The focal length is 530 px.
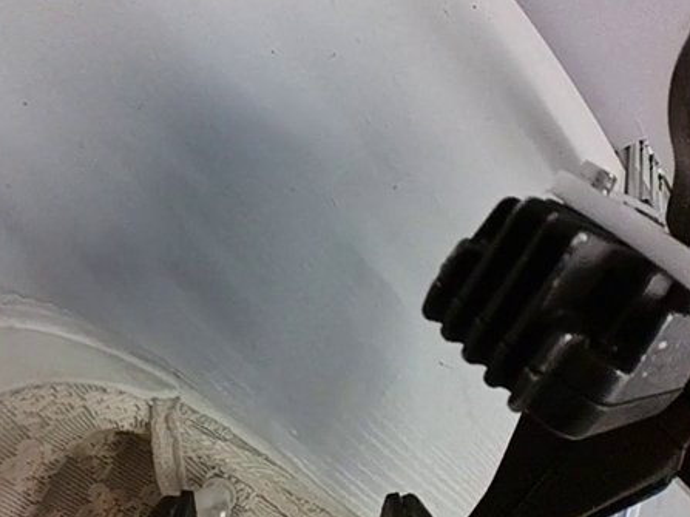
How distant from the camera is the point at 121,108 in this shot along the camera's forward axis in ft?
0.585

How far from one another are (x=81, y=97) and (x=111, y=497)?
0.450 feet

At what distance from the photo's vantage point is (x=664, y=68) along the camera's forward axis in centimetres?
48.5

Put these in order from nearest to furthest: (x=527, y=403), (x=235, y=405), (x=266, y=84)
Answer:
(x=527, y=403)
(x=235, y=405)
(x=266, y=84)

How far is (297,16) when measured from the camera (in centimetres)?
25.7

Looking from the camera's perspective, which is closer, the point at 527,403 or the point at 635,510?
the point at 527,403

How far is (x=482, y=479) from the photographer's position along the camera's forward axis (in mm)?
249

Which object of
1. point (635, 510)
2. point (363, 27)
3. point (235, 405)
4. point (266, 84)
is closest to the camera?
point (235, 405)

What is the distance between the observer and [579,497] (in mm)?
118

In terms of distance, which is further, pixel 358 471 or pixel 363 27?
pixel 363 27

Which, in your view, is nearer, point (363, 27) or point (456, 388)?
point (456, 388)

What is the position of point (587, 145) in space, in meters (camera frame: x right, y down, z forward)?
(0.244, -0.110, 0.482)

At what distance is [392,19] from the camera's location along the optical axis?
31.6 cm

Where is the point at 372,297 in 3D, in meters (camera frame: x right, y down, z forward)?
(0.012, 0.017, 0.233)

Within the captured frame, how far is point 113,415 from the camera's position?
0.345 feet

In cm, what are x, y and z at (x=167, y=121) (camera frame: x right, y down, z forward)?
(-6.8, -5.3, 19.0)

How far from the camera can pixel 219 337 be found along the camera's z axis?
180 millimetres

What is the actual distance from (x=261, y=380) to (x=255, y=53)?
0.485ft

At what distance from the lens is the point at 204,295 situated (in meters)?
0.180

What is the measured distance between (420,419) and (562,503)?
0.114 m

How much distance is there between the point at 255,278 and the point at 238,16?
5.11 inches

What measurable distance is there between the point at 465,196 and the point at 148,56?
0.193m
